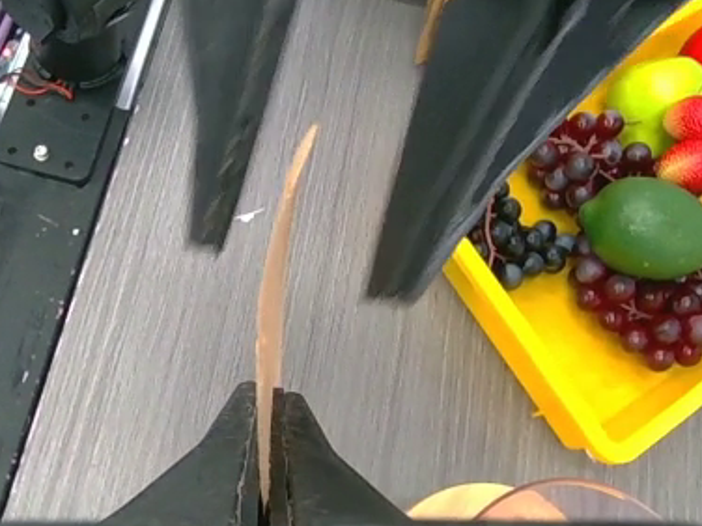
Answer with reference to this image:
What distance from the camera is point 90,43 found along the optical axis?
0.481 meters

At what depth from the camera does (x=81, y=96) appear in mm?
520

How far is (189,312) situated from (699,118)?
1.247 ft

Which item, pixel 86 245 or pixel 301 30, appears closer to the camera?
pixel 86 245

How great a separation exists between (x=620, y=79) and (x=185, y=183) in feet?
1.127

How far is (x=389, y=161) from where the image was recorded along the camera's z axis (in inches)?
22.44

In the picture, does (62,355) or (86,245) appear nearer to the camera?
(62,355)

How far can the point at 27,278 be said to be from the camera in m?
0.469

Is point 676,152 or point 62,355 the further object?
point 676,152

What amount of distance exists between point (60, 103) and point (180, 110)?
85 mm

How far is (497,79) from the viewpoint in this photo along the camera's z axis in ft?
0.449

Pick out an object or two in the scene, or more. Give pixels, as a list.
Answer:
- coffee filter (279, 263)

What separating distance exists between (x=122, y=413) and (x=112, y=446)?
2.2 centimetres

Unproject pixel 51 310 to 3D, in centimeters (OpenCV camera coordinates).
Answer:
(-19.8, 3.1, 46.6)

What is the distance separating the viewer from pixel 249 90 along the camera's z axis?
134mm

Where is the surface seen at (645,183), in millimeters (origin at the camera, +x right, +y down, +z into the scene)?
(192, -51, 506)

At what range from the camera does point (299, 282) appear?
1.696ft

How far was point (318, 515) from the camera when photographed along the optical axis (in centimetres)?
8.0
